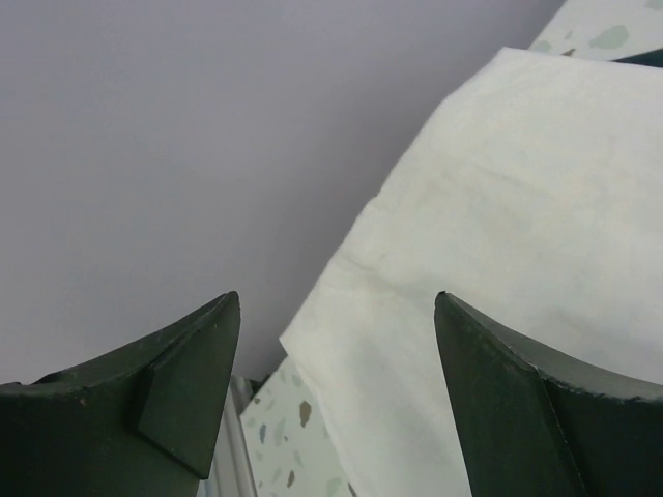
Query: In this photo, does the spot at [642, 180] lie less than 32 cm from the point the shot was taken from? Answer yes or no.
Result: yes
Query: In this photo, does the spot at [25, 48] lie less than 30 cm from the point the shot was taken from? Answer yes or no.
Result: yes
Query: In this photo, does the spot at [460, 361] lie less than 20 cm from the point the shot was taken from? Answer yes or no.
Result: yes
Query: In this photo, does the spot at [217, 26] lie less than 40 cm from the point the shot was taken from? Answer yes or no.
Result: yes
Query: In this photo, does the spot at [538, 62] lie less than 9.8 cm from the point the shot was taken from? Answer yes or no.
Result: no
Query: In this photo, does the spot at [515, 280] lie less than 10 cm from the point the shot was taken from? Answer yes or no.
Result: no
